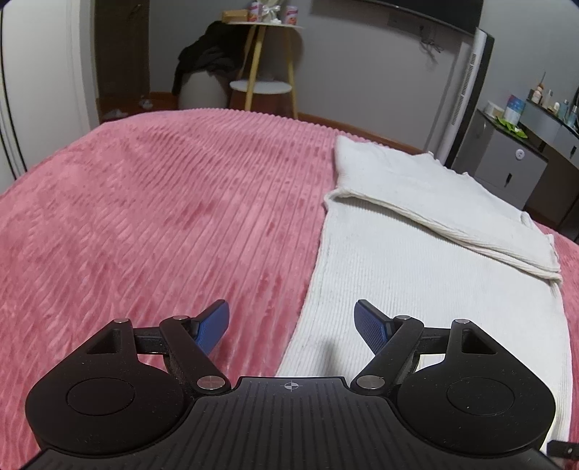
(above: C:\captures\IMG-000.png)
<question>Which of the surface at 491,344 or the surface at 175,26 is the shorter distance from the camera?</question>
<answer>surface at 491,344</answer>
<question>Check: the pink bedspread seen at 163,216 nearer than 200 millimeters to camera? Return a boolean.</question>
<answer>false</answer>
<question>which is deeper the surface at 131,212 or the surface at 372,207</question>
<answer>surface at 372,207</answer>
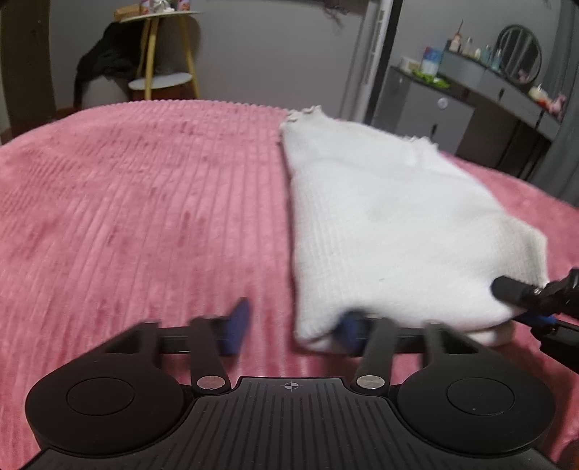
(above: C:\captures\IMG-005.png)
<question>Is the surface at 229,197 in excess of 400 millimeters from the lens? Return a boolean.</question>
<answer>false</answer>
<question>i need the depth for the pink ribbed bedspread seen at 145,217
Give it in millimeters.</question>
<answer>196</answer>
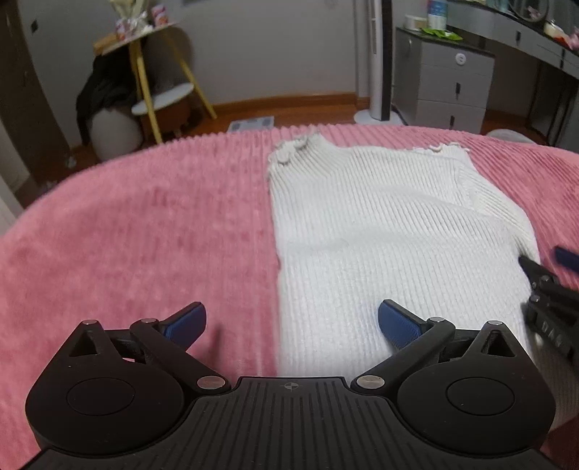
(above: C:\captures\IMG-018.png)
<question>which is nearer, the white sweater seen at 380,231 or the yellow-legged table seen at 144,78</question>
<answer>white sweater</answer>
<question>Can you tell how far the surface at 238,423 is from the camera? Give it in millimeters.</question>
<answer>47</answer>
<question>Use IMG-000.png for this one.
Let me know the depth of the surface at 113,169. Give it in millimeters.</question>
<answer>332</answer>
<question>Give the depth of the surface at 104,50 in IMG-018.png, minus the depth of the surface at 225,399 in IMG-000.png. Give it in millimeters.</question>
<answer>778</answer>
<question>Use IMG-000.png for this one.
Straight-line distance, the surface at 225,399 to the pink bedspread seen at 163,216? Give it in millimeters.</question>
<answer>262</answer>
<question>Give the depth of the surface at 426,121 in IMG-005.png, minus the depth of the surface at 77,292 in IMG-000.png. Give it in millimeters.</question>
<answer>936</answer>
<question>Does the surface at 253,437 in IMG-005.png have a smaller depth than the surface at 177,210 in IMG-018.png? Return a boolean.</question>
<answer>true</answer>
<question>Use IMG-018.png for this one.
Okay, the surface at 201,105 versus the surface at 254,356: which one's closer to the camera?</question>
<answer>surface at 254,356</answer>
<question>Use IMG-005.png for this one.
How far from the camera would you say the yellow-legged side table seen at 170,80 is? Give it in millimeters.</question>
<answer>1224</answer>
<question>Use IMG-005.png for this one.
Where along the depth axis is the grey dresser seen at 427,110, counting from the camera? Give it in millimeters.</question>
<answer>1089</answer>
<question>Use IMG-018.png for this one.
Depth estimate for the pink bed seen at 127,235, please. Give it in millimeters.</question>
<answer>246</answer>
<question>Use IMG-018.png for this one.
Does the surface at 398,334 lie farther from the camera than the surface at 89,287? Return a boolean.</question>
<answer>false</answer>
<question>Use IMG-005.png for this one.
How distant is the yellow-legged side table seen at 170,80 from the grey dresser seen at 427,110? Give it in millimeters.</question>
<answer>1368</answer>
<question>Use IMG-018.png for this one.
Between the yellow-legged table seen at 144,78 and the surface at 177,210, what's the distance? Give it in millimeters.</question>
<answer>1215</answer>
